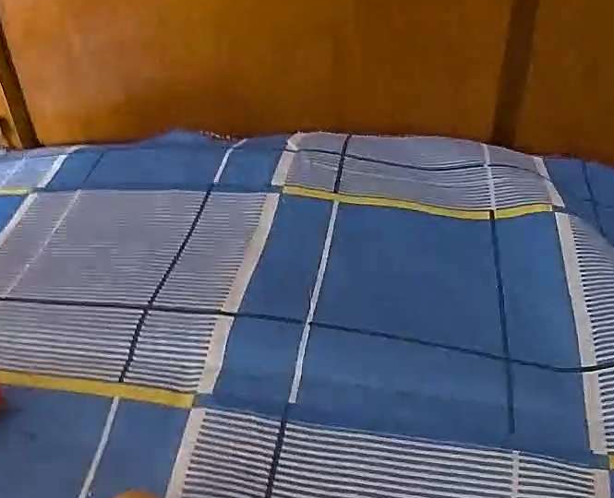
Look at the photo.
depth reading for the checked cloth located at 411,327 (centimetres): 26
depth reading for pixel 468,369 (centimetres): 24
depth reading for pixel 570,136 (centimetres): 39
depth reading for pixel 466,162 (centimetres): 37
depth reading for pixel 478,336 (centimetres): 26
depth reading for pixel 202,85 (centimetres): 41
which farther pixel 342,413 or pixel 202,25: pixel 202,25
